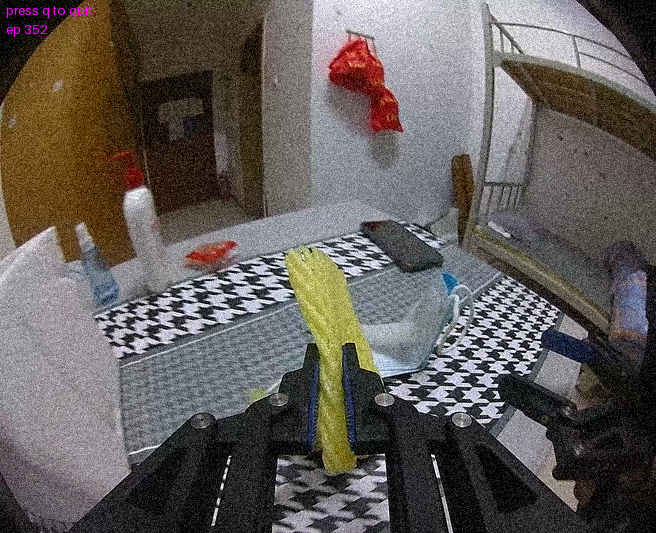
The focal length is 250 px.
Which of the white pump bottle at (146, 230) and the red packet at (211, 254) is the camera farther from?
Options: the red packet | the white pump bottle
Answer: the red packet
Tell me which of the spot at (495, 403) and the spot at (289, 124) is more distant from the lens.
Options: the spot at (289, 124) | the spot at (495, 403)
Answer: the spot at (289, 124)
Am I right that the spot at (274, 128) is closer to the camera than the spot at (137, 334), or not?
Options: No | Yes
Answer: No
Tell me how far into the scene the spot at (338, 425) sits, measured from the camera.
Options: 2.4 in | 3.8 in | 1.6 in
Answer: 3.8 in
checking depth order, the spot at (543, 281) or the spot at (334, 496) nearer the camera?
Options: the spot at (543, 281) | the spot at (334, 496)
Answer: the spot at (334, 496)
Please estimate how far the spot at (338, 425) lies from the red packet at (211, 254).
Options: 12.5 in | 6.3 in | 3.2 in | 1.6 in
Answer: 12.5 in
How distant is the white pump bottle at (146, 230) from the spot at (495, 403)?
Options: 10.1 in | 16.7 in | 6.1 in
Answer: 16.7 in
